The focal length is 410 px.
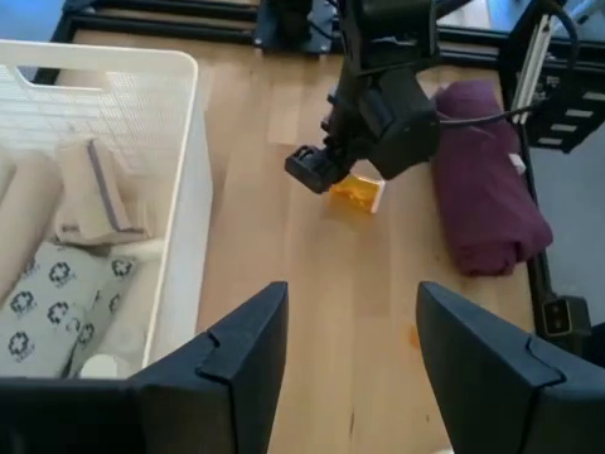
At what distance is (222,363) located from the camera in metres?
0.064

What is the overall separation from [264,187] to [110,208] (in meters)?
0.211

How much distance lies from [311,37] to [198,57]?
19.2 centimetres

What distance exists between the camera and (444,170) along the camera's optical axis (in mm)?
566

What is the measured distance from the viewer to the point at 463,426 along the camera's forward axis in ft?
0.255

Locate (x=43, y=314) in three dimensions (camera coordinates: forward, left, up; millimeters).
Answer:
(454, 292, -99)

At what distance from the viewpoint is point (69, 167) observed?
1.471 feet

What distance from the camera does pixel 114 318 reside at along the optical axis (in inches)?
19.09

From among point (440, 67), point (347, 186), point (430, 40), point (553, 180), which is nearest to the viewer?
point (430, 40)

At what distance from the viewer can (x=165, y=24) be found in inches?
26.83

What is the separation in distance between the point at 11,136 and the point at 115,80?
192 millimetres

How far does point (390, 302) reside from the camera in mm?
535

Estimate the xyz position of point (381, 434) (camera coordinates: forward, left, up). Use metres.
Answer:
(0.470, -0.092, -0.241)

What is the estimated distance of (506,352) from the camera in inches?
2.60

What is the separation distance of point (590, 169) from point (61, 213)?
1928mm

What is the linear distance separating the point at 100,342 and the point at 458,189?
0.481m

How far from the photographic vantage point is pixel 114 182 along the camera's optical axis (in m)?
0.470

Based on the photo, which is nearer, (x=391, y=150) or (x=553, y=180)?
(x=391, y=150)

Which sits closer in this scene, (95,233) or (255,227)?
(95,233)

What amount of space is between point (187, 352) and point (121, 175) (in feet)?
1.758

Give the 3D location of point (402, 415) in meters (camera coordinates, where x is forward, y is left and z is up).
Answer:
(0.480, -0.119, -0.224)

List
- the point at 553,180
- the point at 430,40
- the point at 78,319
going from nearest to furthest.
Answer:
the point at 430,40, the point at 78,319, the point at 553,180
